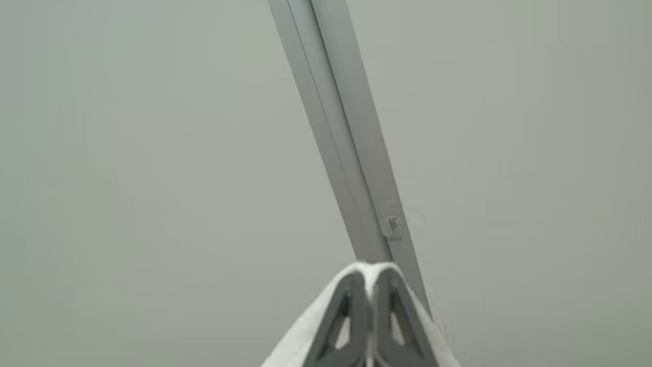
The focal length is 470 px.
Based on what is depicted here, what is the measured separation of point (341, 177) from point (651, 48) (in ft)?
0.94

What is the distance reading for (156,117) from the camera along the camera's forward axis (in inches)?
20.92

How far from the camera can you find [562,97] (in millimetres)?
377

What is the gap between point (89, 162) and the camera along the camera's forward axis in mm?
587

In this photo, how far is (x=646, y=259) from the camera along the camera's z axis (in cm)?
39.4

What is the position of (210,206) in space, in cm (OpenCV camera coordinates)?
(-13.0, 2.6, 54.7)

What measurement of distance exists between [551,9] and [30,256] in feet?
2.35

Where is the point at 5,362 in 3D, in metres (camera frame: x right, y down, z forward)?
(-0.544, 0.305, 0.816)

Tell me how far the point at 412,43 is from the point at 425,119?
67 millimetres

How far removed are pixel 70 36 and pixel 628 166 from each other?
567 mm

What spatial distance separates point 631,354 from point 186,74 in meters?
0.52

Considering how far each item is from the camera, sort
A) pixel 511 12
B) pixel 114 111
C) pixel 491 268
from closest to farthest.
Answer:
1. pixel 511 12
2. pixel 491 268
3. pixel 114 111

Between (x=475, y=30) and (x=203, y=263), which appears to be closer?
(x=475, y=30)

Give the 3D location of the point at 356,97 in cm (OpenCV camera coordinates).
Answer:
(2.9, -8.0, 44.6)

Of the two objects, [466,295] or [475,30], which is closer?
[475,30]

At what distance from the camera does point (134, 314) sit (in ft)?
2.15

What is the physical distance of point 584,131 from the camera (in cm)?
38.0

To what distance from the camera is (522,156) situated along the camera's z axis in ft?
1.33

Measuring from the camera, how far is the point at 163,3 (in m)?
0.48

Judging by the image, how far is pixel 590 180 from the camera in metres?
0.39

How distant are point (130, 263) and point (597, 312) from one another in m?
0.55

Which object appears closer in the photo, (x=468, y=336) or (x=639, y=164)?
(x=639, y=164)

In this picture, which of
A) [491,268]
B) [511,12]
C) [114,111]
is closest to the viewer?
[511,12]
